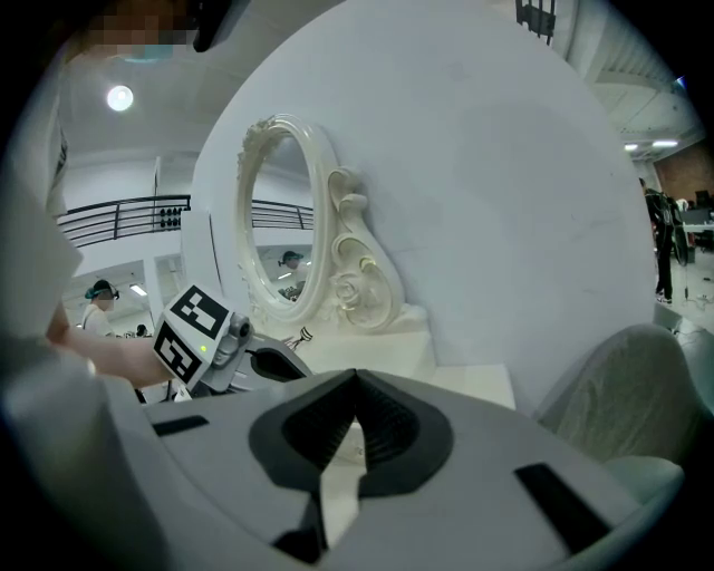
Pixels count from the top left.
Estimate the distance between the camera and the point at (305, 206).
(1) 21 cm (2) 41 cm (3) 29 cm
-> 2
please estimate depth for the point at (436, 197)
(1) 25 cm (2) 14 cm
-> 1
Could you estimate how far the point at (411, 312) is from the camera?
(1) 28 cm (2) 48 cm (3) 16 cm
-> 1
Checking: how far is the point at (457, 191) from my camera right now?
(1) 45 cm (2) 11 cm (3) 23 cm (4) 89 cm
-> 3
What's the length of the vector from the point at (411, 312) to the point at (472, 193)?
(1) 38 cm (2) 67 cm (3) 12 cm (4) 22 cm
-> 4
distance camera the point at (476, 221)
(1) 14 cm (2) 9 cm (3) 35 cm (4) 22 cm
-> 4
